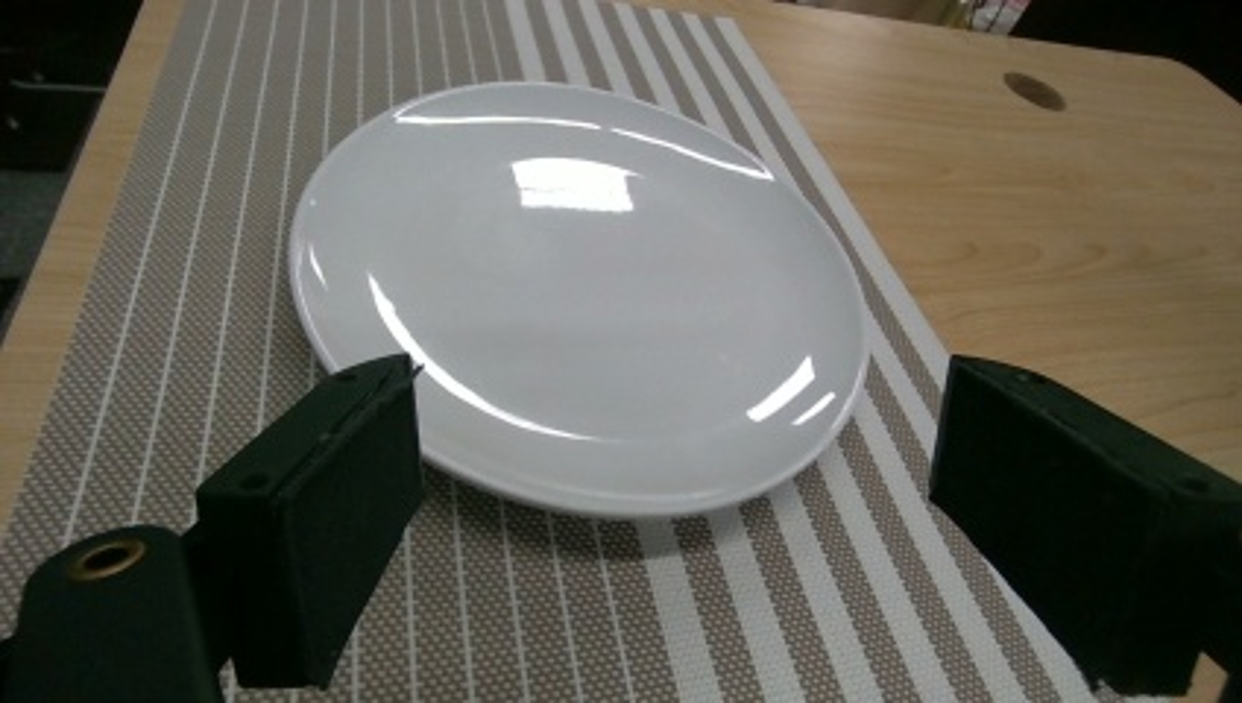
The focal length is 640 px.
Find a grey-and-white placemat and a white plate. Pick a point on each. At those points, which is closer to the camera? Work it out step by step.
Grey-and-white placemat: at (815, 593), depth ≈ 18.5 cm
White plate: at (546, 241), depth ≈ 24.5 cm
Comparison: 18.5 < 24.5
Answer: grey-and-white placemat
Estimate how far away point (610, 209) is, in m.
0.266
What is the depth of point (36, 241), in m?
0.945
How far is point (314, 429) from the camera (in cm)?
7.0
